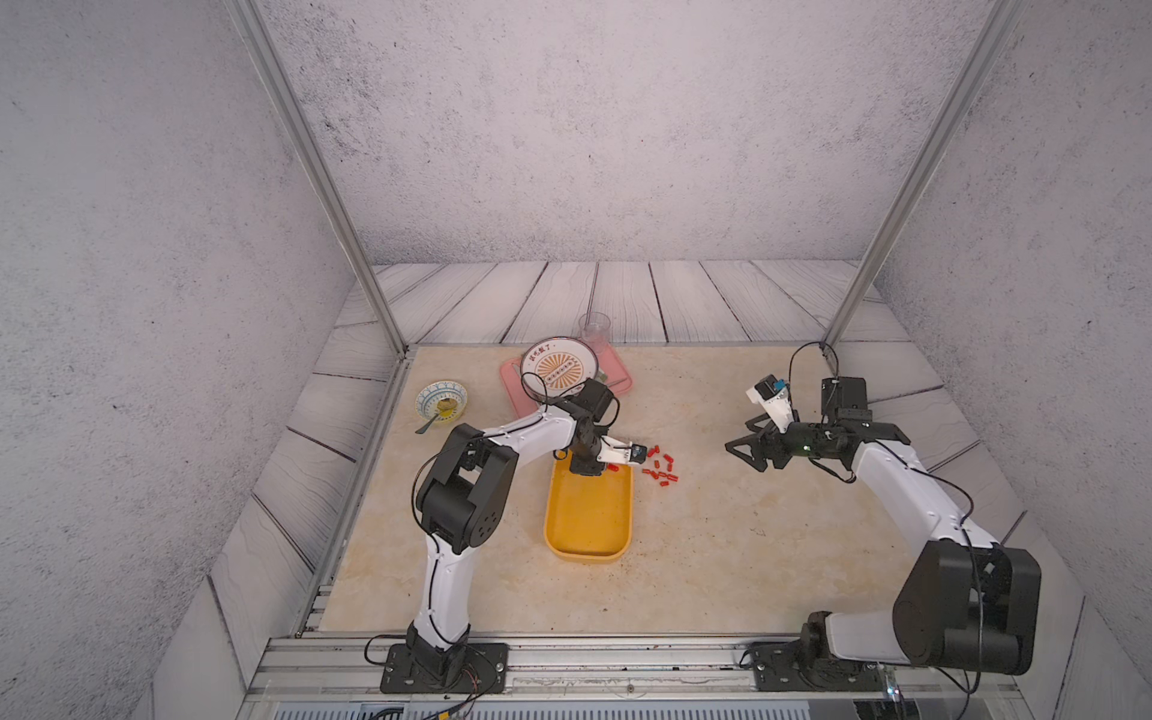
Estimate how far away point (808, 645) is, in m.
0.668
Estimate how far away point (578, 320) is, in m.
1.182
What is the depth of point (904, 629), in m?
0.465
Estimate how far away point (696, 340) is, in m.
1.270
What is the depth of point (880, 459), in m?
0.568
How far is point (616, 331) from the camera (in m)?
1.248
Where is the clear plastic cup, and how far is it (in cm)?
(594, 327), 122.3 cm
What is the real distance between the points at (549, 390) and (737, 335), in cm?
55.2
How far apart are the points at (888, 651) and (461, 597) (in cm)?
52.9
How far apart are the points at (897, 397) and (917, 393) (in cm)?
6.1
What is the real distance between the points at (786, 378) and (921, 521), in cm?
30.3
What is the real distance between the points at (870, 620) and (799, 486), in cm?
42.4
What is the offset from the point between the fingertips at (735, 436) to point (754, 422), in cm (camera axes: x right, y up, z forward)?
3.9, 2.6, 0.9
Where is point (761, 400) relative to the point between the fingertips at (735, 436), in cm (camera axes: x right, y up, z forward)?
1.7, 7.1, -8.4
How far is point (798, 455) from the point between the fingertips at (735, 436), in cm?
12.4
